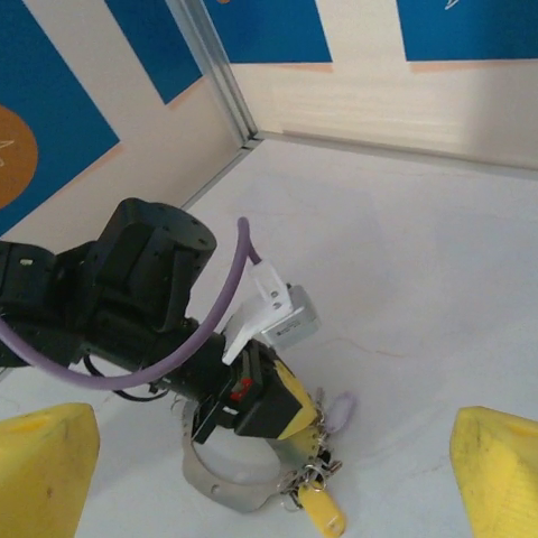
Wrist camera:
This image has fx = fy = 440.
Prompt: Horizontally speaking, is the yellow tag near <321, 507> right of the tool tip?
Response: Yes

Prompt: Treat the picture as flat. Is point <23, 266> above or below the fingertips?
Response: Above

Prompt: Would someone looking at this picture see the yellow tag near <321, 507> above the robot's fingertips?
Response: No

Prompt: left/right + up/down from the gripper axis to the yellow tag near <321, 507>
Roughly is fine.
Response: Right by 0.04 metres, down by 0.26 metres

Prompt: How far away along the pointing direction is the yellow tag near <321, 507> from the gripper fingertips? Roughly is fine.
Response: 0.17 metres

